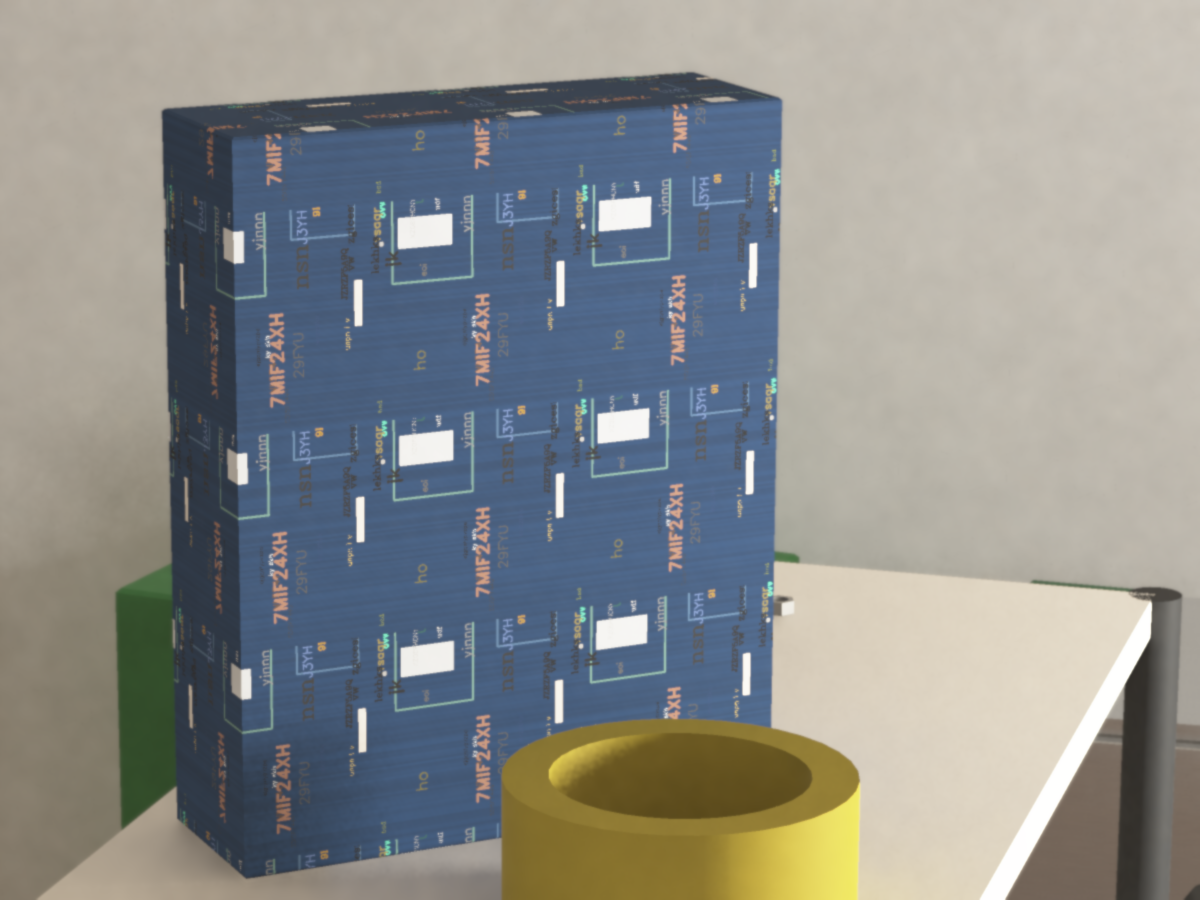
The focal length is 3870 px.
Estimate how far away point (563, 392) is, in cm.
117.6
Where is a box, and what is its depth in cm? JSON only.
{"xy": [461, 443], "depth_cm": 116.4}
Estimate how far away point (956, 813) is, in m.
1.227
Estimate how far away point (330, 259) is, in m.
1.131
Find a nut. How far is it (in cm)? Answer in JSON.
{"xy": [783, 605], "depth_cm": 143.6}
